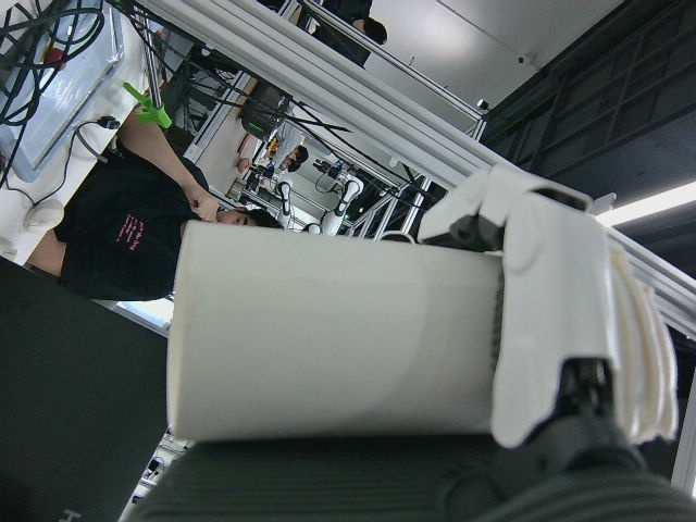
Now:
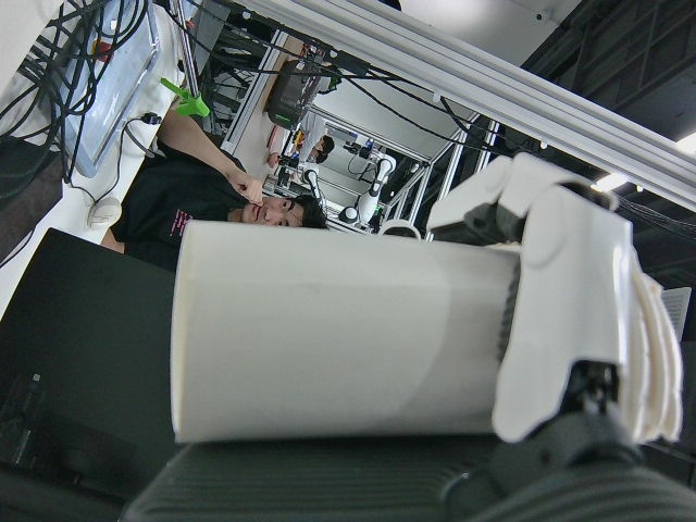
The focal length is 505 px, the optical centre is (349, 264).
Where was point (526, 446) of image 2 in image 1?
on the gripper
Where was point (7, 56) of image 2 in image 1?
out of view
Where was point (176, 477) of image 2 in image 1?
on the gripper
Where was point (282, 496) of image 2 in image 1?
on the gripper
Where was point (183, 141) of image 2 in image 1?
[141, 147]
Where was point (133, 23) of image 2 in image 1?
[93, 31]
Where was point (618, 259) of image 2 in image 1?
moved
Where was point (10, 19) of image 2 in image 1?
out of view
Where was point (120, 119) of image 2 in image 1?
[70, 123]
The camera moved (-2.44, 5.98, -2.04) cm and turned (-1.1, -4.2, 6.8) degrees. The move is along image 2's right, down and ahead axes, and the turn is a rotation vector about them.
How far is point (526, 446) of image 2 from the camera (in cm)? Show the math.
Same point in image 1: it moves with the camera, so can't triangulate
Estimated depth ≈ 8.9 cm
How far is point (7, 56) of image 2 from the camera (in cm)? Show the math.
Same point in image 1: out of view, so can't triangulate
Estimated depth ≈ 47.8 cm
